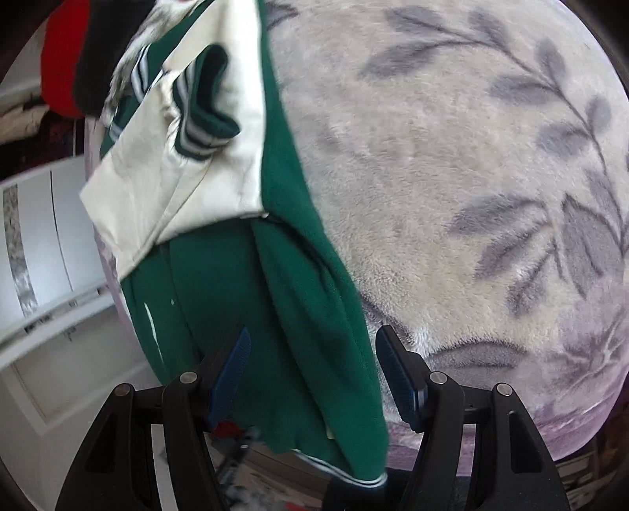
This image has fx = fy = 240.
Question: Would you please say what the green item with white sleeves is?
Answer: It is a jacket, lying partly folded.

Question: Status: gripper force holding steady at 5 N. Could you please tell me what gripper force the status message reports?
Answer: 5 N

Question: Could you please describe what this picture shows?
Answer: A two-fingered gripper is held over a green and white jacket lying on a soft, pale blanket with a grey leaf design, with white furniture off to the left.

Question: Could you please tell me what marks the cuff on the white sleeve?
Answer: Light and dark stripes

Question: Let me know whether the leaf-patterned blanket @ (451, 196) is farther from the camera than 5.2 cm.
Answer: yes

